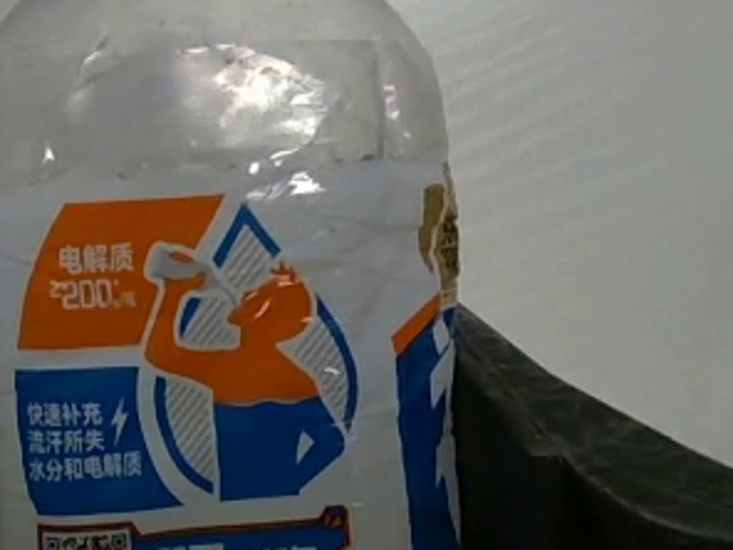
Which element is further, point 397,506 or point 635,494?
point 397,506

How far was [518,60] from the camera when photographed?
0.219 m

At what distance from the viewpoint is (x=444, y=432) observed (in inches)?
4.46

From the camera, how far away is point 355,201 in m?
0.107

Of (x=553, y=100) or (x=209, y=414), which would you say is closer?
(x=209, y=414)

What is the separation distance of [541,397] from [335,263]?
2.6 cm

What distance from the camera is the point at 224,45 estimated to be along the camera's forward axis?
113mm

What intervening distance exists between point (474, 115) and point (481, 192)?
0.056ft

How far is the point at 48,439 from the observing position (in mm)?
104

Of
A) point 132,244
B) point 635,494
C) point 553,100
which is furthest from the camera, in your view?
point 553,100

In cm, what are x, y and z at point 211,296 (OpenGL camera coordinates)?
(-1.7, -0.2, -10.4)

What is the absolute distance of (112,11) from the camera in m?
0.116

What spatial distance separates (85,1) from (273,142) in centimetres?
3.4

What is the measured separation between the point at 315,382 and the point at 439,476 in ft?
0.060

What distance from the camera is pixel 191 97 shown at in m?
0.110

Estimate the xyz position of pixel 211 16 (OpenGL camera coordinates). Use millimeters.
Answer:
(-19, 32, -116)

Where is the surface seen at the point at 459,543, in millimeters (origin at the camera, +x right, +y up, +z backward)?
(10, -31, -115)

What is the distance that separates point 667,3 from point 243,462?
0.168 metres

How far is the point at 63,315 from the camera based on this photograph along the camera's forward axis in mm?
104

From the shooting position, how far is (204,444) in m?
0.104

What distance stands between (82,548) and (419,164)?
56mm

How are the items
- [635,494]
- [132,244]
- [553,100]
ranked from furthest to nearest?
[553,100], [132,244], [635,494]
